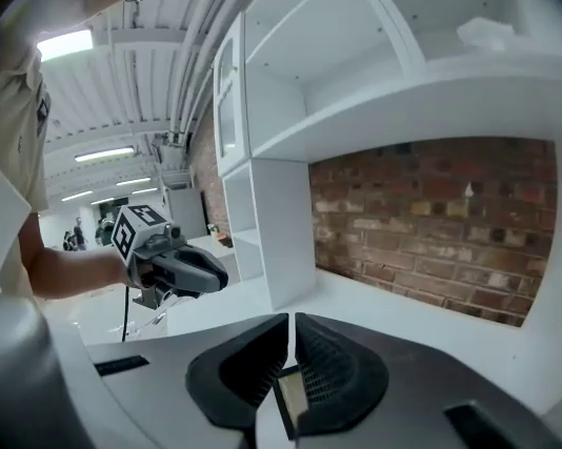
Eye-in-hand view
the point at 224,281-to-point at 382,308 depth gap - 19.9 centimeters
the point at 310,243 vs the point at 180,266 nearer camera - the point at 180,266
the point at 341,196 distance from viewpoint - 57.5 centimeters
